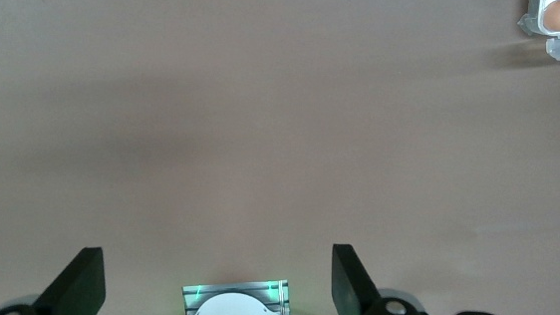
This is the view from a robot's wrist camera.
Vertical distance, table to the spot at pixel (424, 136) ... 0 mm
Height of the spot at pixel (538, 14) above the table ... 23 mm
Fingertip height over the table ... 442 mm
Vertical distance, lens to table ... 580 mm
